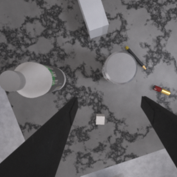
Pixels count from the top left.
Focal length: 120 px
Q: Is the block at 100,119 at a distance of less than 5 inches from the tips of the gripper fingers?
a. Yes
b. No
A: b. No
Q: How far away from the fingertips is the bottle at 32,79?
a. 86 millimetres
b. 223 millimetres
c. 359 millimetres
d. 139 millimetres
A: d. 139 millimetres
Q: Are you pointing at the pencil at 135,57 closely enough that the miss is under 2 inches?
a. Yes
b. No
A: b. No
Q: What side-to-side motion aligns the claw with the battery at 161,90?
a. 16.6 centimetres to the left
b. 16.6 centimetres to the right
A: b. 16.6 centimetres to the right
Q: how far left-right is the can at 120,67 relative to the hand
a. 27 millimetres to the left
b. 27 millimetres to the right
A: b. 27 millimetres to the right
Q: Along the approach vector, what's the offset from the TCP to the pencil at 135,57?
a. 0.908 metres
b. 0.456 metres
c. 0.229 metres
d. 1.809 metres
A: c. 0.229 metres
